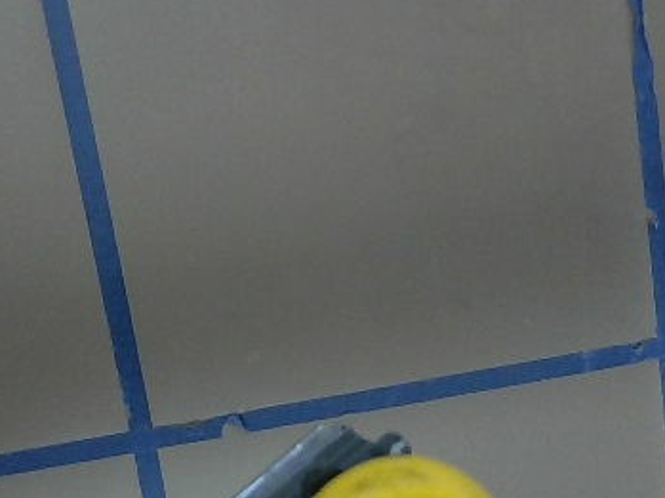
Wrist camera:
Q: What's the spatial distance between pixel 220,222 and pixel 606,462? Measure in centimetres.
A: about 20.9 cm
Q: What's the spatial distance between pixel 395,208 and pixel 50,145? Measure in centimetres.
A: about 14.7 cm
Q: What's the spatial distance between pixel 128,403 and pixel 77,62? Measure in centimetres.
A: about 14.6 cm
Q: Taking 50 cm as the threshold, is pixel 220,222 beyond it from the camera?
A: no
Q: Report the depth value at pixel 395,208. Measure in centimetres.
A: about 38.3 cm
